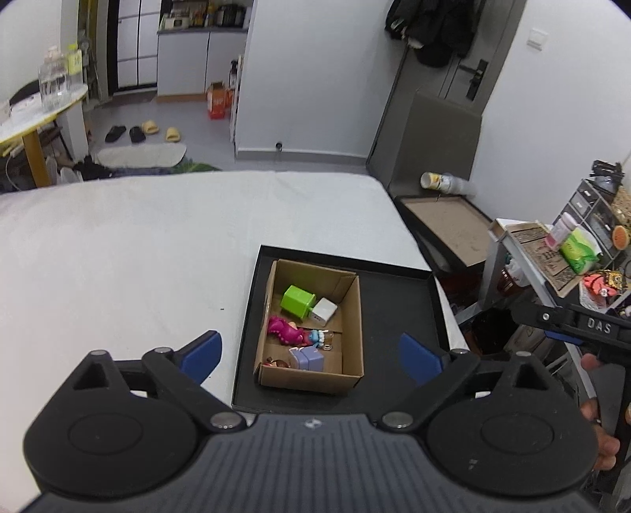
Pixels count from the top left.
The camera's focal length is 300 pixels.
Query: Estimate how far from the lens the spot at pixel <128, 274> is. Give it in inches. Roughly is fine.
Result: 20 in
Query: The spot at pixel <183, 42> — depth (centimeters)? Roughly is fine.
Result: 171 cm
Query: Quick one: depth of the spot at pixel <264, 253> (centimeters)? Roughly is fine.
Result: 60 cm
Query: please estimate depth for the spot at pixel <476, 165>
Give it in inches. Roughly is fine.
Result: 39 in
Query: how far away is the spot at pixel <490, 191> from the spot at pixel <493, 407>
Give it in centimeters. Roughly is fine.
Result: 114 cm
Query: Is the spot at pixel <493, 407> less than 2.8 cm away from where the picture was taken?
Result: No
